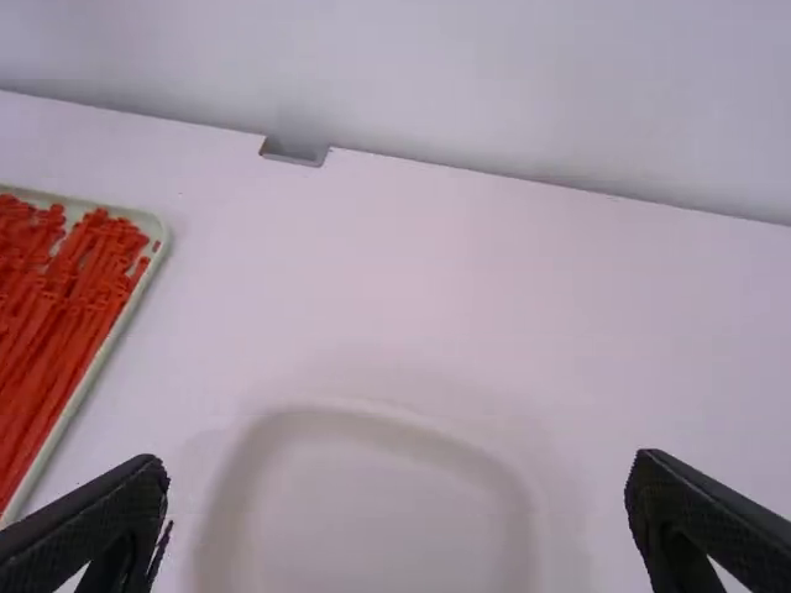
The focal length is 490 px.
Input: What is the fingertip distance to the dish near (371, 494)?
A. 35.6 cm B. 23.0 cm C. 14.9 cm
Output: B
